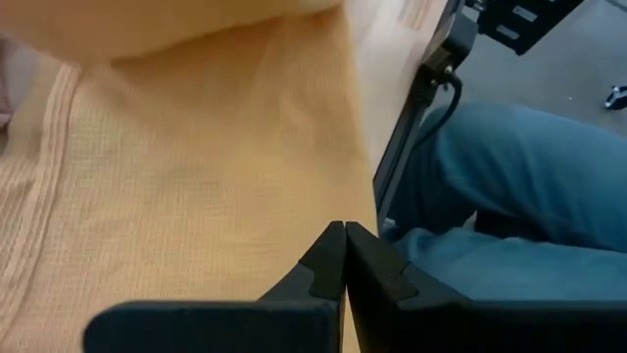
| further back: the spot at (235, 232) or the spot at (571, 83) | The spot at (571, 83). |
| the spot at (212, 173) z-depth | 23.3 cm. |
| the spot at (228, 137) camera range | 24.7 cm. |
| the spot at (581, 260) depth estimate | 41.8 cm. |
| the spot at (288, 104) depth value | 27.2 cm. |
